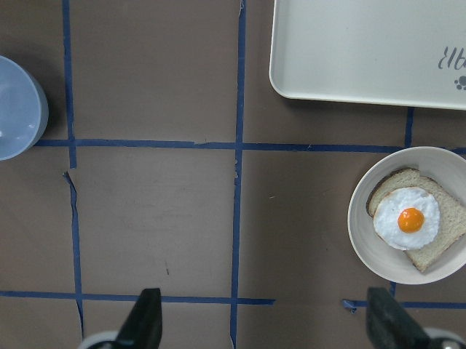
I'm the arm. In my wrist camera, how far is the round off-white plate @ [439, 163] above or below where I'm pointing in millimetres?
Shift 39 mm up to line up.
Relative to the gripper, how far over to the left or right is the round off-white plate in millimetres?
271 mm right.
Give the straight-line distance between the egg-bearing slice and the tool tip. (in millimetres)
377 mm in a straight line.
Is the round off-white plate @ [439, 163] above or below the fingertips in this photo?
The round off-white plate @ [439, 163] appears above the fingertips in the photo.
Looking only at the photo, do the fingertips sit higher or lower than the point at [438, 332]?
In the photo, the fingertips appear higher than the point at [438, 332].
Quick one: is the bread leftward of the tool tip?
No
